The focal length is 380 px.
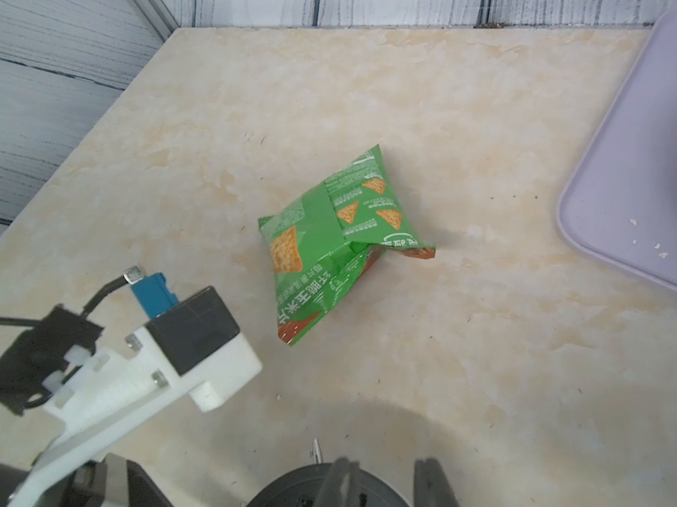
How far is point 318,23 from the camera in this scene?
49.6 cm

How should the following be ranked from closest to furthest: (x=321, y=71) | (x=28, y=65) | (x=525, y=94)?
(x=525, y=94)
(x=321, y=71)
(x=28, y=65)

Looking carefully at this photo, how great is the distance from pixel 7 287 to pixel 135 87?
28.2 cm

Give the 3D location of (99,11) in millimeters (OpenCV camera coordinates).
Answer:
(-330, -318, 574)

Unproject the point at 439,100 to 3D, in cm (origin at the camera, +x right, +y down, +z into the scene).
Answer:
(10.0, -13.9, 35.6)

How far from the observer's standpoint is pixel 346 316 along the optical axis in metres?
0.284

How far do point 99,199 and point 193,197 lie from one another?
129 millimetres

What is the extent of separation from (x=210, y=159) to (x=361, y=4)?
25.0 cm

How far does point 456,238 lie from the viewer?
281mm

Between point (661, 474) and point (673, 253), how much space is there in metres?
0.124

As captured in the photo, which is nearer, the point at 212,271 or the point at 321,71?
the point at 212,271

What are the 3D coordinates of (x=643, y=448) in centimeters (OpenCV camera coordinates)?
(16.6, 9.9, 18.5)

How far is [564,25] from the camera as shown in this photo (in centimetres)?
35.7

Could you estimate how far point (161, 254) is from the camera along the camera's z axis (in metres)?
0.383

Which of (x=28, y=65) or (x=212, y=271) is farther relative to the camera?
(x=28, y=65)

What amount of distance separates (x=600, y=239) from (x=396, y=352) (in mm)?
159

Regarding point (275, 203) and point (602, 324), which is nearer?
point (602, 324)

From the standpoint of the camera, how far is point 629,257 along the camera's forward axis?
226 mm

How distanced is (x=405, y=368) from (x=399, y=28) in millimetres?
366

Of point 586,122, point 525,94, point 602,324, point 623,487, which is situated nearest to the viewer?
point 623,487

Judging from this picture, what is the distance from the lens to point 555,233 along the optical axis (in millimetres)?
254

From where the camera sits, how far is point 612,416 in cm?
19.7

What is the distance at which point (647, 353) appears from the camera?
0.665 feet
